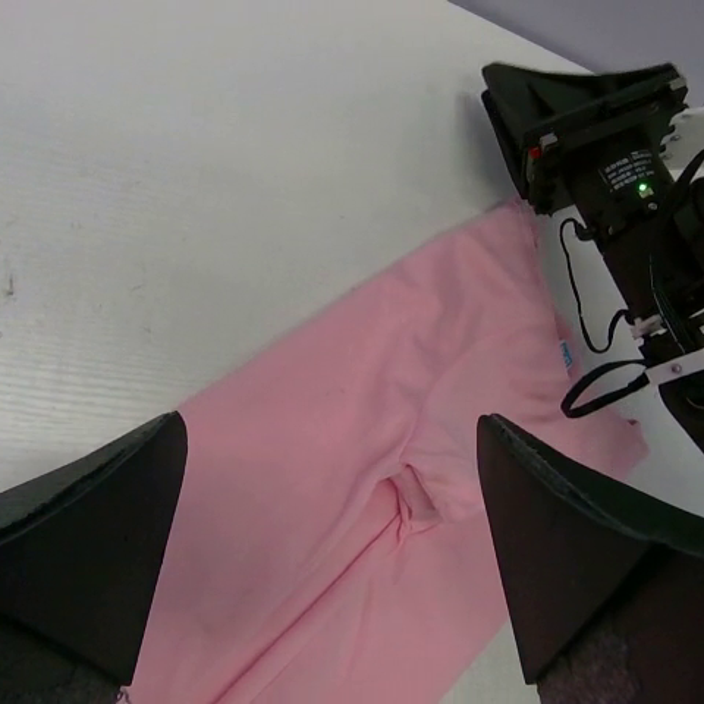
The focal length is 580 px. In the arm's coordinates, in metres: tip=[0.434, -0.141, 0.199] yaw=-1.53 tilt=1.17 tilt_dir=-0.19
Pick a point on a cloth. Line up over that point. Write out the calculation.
Cloth: pixel (330, 572)
Where the gripper would land: (180, 450)
Gap right in the image ≈ 0.090 m
Gap up in the image ≈ -0.066 m
Image right, in the arm's axes = (cos(yaw), sin(yaw)) = (cos(-1.53), sin(-1.53)) = (0.041, -0.999)
Image up, in the arm's axes = (-sin(yaw), cos(yaw)) = (0.999, 0.041)
Move = gap right * image right + gap up * image up = 0.090 * (0.041, -0.999) + (-0.066) * (0.999, 0.041) = (-0.062, -0.093) m
Target = tip + move = (0.434, -0.141) + (-0.062, -0.093) = (0.372, -0.234) m
Length of the move = sqrt((-0.062)^2 + (-0.093)^2) = 0.112 m
Lined up already (within 0.02 m)? 0.112 >= 0.02, so no
